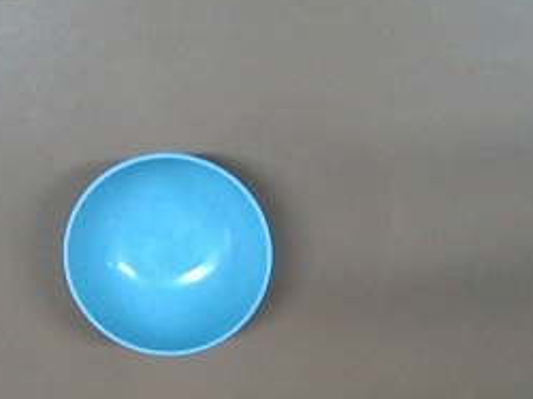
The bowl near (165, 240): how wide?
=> approximately 14 centimetres
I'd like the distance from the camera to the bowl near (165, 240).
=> approximately 59 centimetres
